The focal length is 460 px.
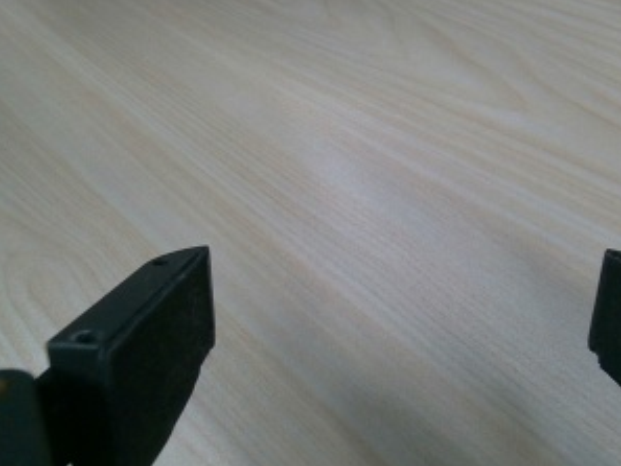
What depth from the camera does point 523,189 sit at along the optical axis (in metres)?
0.152

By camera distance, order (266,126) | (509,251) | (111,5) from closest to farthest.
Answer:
1. (509,251)
2. (266,126)
3. (111,5)

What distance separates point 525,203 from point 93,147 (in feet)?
0.559

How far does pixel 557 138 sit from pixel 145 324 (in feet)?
0.506

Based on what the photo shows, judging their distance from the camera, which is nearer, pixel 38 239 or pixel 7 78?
pixel 38 239

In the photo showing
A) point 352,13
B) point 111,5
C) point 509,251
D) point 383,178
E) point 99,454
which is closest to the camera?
point 99,454

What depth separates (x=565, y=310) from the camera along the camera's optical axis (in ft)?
0.424

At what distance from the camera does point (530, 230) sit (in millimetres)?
144

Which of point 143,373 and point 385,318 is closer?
point 143,373

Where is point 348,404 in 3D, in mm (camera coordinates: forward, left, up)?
(128, -11, -49)

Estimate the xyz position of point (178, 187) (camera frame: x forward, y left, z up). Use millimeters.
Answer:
(178, 49, 17)

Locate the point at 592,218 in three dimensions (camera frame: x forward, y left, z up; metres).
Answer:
(0.142, -0.094, 0.005)

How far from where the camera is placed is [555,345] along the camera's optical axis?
12.5 centimetres

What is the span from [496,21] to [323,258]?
0.451ft

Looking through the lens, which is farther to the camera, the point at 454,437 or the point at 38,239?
the point at 38,239

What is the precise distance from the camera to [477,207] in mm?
152

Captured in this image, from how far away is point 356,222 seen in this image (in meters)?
0.157

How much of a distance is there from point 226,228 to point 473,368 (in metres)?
0.094

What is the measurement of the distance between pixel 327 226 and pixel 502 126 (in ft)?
0.257

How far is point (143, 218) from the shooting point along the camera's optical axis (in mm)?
173

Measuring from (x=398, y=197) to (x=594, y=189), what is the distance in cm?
6.8

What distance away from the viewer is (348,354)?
0.135 metres

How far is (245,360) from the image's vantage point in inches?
5.51
